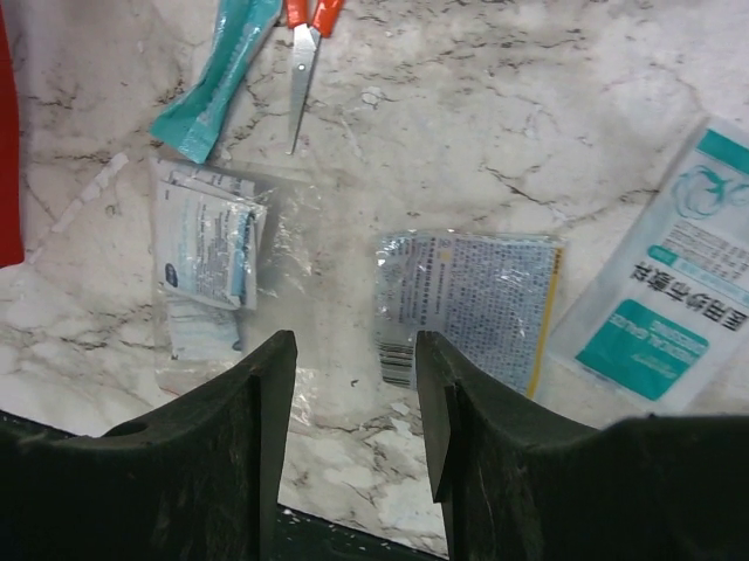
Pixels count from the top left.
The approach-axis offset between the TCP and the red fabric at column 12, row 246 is 8.0 cm.
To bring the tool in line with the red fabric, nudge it left.
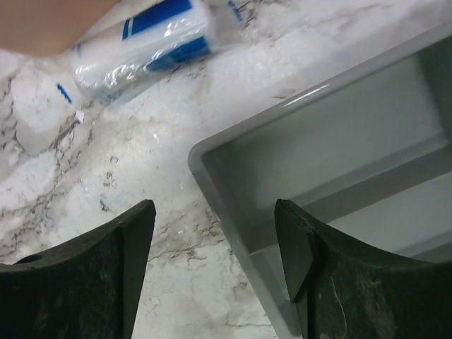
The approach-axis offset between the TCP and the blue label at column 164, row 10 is 7.4 cm.
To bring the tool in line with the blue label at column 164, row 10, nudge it left.
